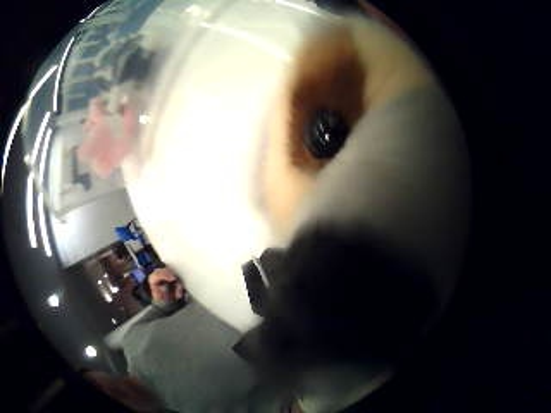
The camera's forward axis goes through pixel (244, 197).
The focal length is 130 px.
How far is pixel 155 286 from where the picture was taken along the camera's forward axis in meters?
0.26

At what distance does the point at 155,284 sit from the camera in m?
0.26

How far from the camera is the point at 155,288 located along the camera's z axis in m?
0.26
